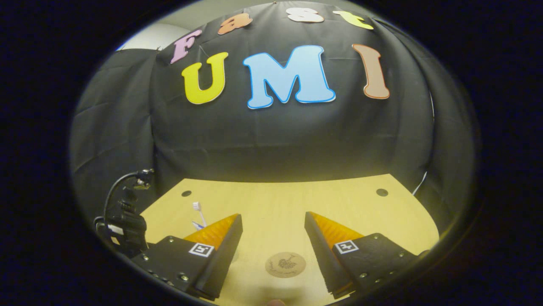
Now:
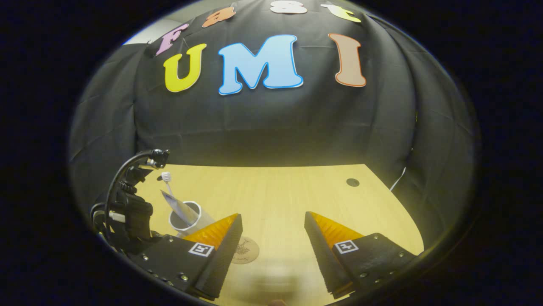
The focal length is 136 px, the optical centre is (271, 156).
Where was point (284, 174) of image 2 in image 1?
[318, 189]
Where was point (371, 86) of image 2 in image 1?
[394, 96]
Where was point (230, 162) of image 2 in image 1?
[260, 177]
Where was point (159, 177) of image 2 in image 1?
[185, 193]
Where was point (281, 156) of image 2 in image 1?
[313, 170]
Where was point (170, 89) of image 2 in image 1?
[192, 101]
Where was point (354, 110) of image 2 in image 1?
[380, 123]
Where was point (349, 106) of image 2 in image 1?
[376, 119]
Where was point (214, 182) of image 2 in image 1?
[247, 198]
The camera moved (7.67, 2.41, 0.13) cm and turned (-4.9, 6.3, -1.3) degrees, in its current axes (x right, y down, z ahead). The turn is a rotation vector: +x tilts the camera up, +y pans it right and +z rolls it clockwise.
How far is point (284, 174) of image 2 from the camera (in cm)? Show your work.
Same point in image 1: (318, 189)
Lens distortion: too large to triangulate
Depth ≈ 53.8 cm
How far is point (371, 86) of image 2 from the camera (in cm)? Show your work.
Same point in image 1: (394, 96)
Lens distortion: too large to triangulate
Depth ≈ 36.2 cm
